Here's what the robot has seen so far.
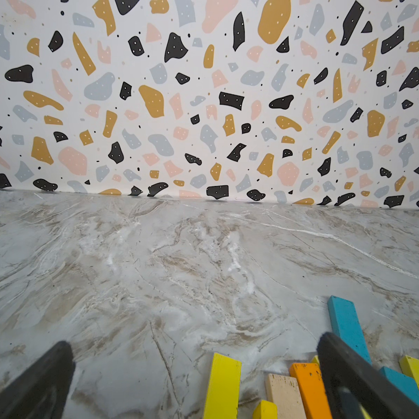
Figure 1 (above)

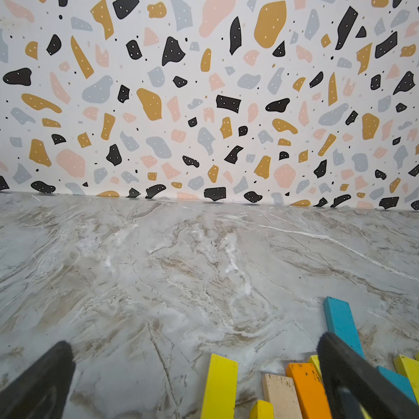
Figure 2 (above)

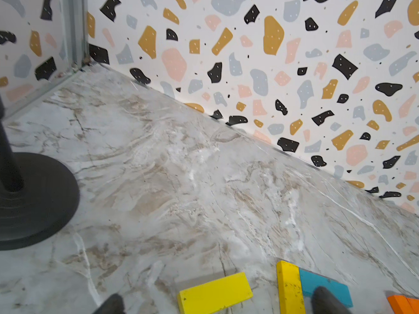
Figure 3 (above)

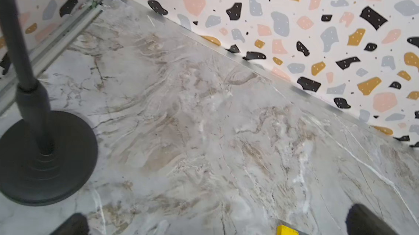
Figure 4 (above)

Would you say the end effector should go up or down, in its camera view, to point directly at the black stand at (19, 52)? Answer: Go up to aim at the black stand at (19, 52).
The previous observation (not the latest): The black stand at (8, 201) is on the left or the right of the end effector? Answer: Left for the black stand at (8, 201).
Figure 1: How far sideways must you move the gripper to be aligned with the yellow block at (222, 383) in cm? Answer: 3.5 centimetres right or so.
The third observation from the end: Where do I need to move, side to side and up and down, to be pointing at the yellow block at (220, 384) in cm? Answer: Slide 3.3 centimetres right and 15.3 centimetres down.
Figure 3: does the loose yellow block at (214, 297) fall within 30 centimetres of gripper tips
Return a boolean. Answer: True
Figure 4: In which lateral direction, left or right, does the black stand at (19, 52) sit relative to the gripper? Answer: Left!
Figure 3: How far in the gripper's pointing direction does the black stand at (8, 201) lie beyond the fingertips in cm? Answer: Estimated 12.4 centimetres.
